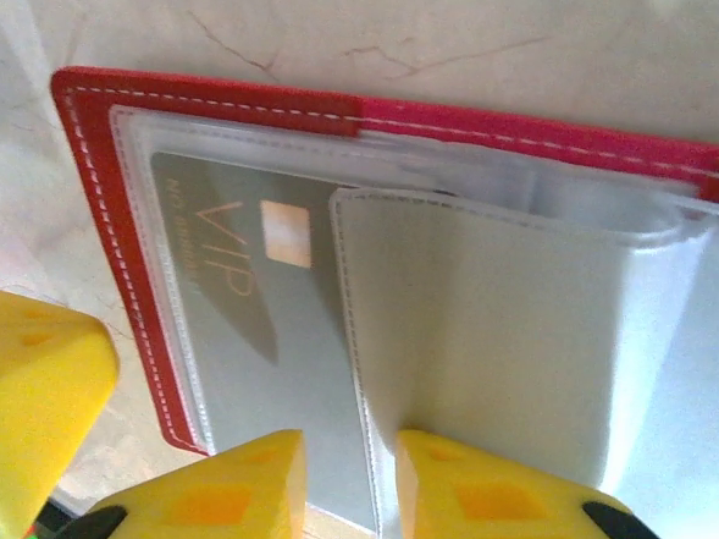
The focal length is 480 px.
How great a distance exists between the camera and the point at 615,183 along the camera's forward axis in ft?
0.188

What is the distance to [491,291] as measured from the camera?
0.069m

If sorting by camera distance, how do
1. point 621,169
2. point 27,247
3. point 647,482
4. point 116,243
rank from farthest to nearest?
point 27,247, point 116,243, point 647,482, point 621,169

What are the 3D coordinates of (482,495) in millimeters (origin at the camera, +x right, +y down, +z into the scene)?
(18, 33, 70)

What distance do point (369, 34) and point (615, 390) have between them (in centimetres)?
6.1

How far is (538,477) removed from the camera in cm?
7.0

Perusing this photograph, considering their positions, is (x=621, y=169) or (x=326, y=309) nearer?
(x=621, y=169)

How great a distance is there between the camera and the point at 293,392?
101 mm

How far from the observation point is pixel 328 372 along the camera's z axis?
93mm

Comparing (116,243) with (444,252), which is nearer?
(444,252)

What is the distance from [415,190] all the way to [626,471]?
0.057 meters

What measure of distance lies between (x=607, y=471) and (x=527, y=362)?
0.079 feet

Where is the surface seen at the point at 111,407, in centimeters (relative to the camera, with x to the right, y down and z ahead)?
(-8.7, 4.8, 16.3)

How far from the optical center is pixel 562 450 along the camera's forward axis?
78 millimetres

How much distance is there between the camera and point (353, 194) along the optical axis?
0.071 meters

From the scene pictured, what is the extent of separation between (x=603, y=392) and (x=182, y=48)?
86mm

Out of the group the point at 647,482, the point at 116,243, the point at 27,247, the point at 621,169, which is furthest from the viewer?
the point at 27,247

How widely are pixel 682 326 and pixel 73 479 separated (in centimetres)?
25.8

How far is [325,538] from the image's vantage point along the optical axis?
0.139 metres

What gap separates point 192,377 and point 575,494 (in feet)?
0.283

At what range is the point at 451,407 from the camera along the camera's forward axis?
8.3cm

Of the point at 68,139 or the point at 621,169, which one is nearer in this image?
the point at 621,169

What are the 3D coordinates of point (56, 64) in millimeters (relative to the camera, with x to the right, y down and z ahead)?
(-62, -42, 96)
